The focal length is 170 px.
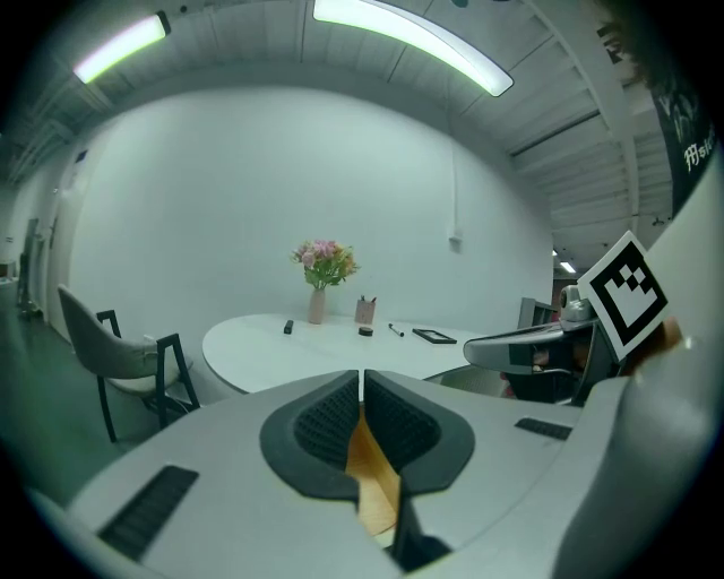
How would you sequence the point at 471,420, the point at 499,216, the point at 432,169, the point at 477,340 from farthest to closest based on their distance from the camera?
the point at 499,216 → the point at 432,169 → the point at 477,340 → the point at 471,420

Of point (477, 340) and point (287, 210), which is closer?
point (477, 340)

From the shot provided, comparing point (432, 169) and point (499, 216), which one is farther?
point (499, 216)

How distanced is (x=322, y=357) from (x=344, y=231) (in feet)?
2.234

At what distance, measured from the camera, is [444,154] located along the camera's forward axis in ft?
3.376

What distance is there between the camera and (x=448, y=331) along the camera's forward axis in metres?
0.830

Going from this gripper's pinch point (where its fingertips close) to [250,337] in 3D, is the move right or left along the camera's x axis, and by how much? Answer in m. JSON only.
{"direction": "left", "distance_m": 0.280}

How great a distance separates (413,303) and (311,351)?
0.735 meters

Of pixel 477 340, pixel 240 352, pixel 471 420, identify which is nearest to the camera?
pixel 471 420

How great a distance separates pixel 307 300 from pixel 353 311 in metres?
0.244

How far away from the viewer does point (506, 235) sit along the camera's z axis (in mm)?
1215

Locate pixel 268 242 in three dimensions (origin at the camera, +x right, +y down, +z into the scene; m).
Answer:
(-0.455, -0.224, 0.771)

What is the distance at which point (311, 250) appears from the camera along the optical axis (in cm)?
52.1

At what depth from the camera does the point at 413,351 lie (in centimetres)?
48.1

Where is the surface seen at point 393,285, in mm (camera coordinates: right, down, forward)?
(179, -13, 939)

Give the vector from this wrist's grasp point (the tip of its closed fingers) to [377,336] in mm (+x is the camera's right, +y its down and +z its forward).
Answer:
(50, 120, 482)

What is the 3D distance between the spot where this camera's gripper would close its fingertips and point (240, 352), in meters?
0.312

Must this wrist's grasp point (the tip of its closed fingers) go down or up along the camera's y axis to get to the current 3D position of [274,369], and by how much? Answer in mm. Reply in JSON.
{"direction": "down", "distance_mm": 89}

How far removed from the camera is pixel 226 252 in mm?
718

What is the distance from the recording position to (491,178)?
1175 millimetres

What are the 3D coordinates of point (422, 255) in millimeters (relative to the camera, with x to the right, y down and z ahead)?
(370, -198, 983)

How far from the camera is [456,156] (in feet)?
3.482

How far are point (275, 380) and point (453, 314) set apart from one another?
3.650 feet

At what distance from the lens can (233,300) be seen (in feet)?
2.406

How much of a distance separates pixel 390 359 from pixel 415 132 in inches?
57.75

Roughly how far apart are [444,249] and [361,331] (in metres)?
0.802
